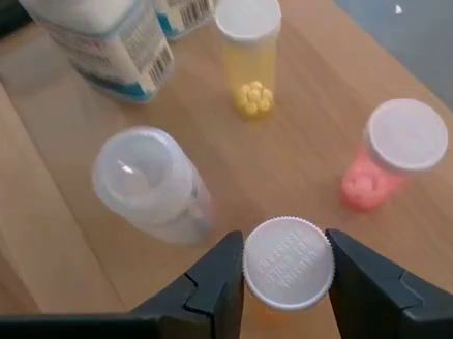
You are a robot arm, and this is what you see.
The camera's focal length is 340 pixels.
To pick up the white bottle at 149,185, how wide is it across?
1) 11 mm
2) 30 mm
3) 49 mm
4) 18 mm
2) 30 mm

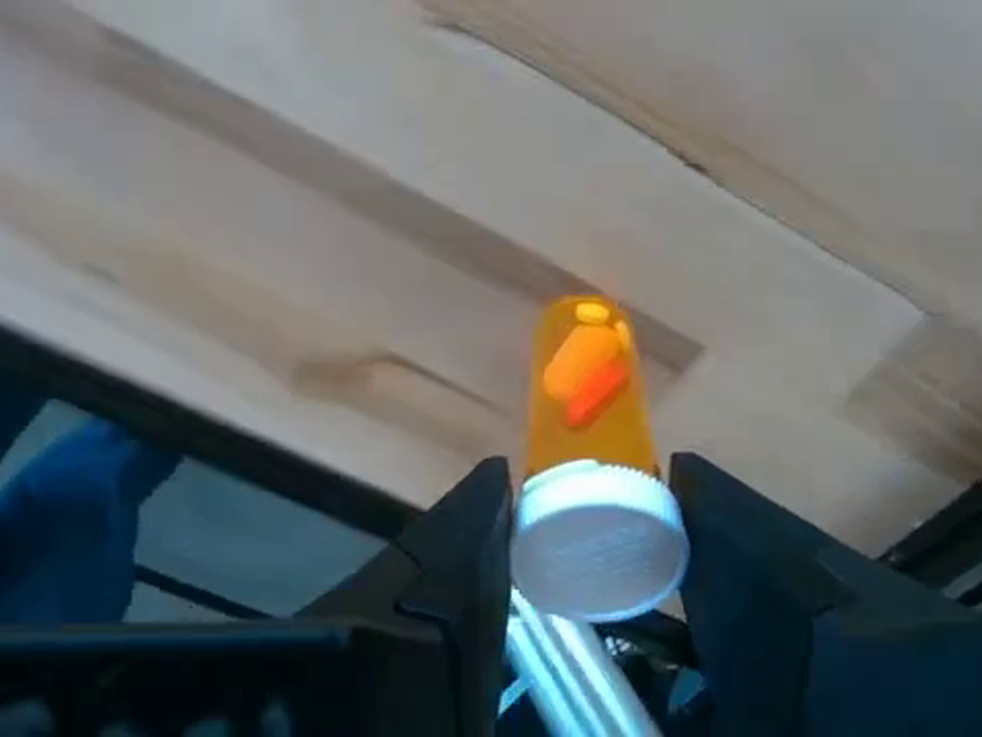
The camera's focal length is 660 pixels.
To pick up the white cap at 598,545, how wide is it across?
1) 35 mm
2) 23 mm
2) 23 mm

